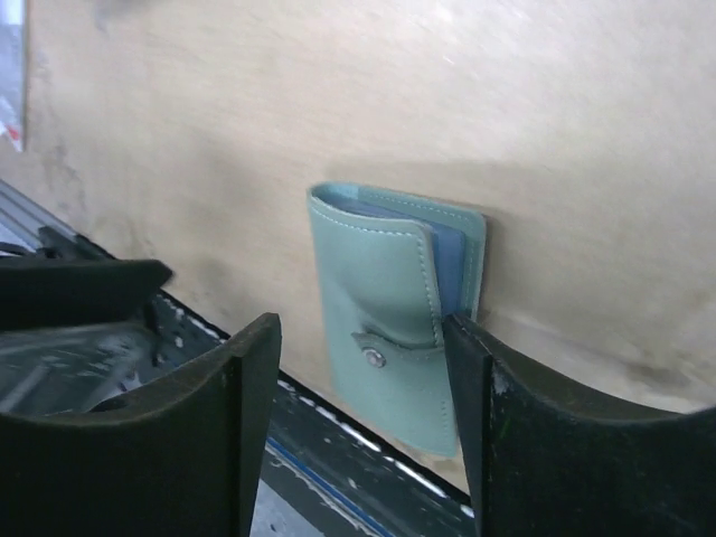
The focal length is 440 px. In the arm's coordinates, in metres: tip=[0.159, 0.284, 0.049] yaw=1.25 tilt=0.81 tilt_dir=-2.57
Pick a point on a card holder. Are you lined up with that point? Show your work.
Card holder: pixel (398, 256)
Going straight down, the gripper lands at: (382, 308)
Gap right in the image: about 0.007 m
Gap up in the image: about 0.021 m
Image right, in the arm's axes = (cos(yaw), sin(yaw)) = (cos(1.25), sin(1.25)) = (0.315, 0.949)
Image up, in the arm's axes = (-sin(yaw), cos(yaw)) = (-0.949, 0.315)
Move = gap right * image right + gap up * image up = 0.007 * (0.315, 0.949) + 0.021 * (-0.949, 0.315) = (-0.018, 0.013) m
New position = tip + move = (0.159, 0.284) + (-0.018, 0.013) = (0.141, 0.297) m
Length of the move = sqrt((-0.018)^2 + 0.013^2) = 0.022 m
Lined up (within 0.02 m)? 0.022 >= 0.02, so no
